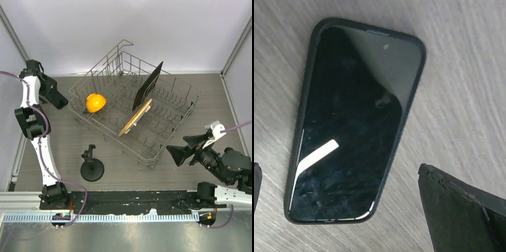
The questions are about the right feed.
Input: What's the lateral misalignment of the phone at pixel (355,124) relative to the jaws in mm?
Output: Measured left/right from the fingertips, the phone at pixel (355,124) sits 11 millimeters to the right.
Input: How far is the phone at pixel (355,124) from me, looking through this camera in mm?
Output: In this image, the depth of the phone at pixel (355,124) is roughly 193 millimeters.
